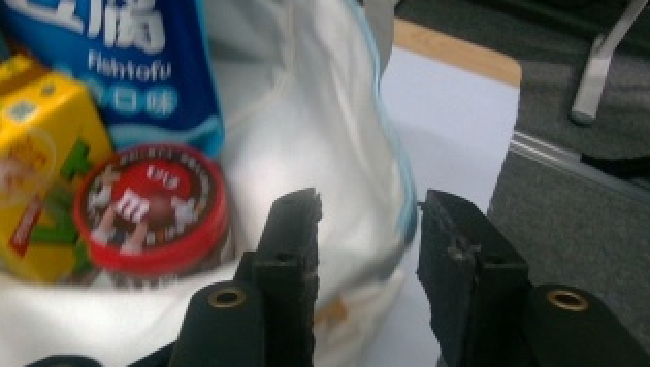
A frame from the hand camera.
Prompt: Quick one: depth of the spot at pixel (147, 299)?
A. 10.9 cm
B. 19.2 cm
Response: B

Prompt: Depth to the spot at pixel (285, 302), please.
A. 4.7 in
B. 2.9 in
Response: B

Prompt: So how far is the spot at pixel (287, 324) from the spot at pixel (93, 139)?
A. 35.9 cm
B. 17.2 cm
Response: B

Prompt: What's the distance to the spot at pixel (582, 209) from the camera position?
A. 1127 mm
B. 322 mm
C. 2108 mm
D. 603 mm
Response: A

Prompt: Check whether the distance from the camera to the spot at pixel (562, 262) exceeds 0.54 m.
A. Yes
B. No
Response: A

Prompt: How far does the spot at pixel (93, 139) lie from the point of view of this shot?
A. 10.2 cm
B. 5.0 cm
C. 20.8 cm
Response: C

